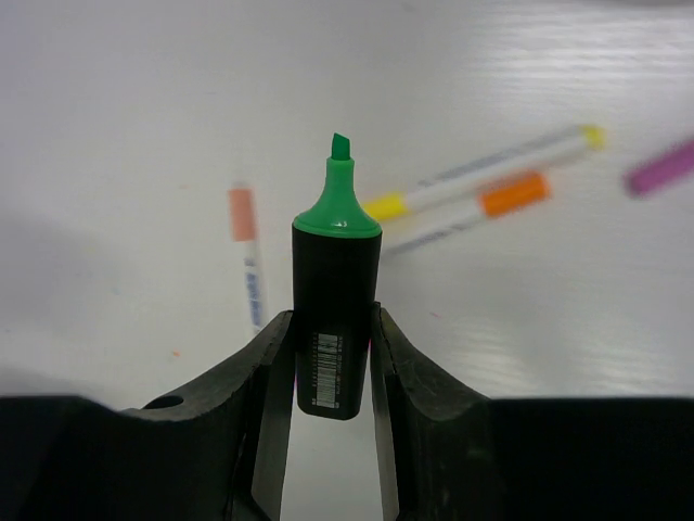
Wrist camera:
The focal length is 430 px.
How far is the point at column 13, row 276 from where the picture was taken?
33.2 centimeters

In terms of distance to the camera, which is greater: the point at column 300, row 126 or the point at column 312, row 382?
the point at column 300, row 126

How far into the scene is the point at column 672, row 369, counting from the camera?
20.0 centimeters

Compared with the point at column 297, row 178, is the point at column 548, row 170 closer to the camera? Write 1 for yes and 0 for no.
1

